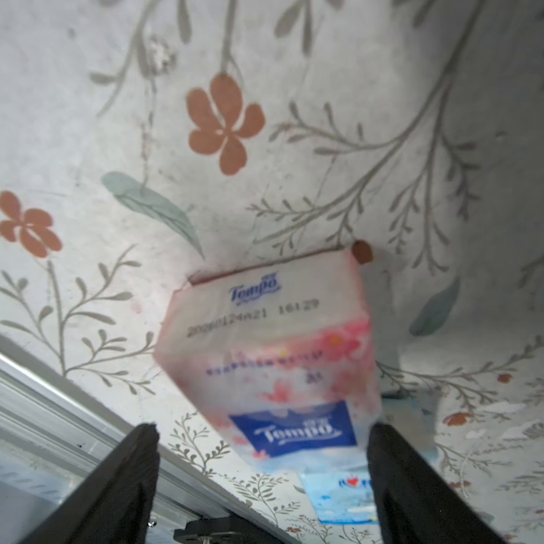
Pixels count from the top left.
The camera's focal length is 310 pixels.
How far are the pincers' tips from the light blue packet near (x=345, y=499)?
63 mm
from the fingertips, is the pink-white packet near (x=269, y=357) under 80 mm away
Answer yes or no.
yes
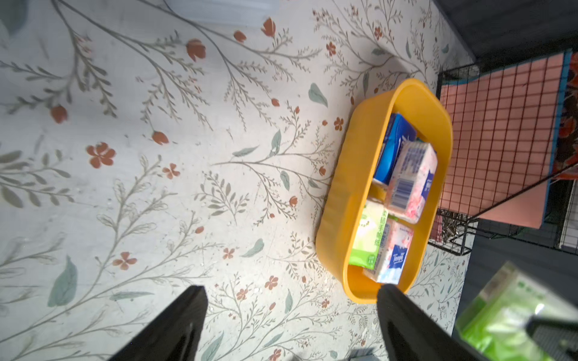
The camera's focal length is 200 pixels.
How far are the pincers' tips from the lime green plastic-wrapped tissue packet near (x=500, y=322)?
194 mm
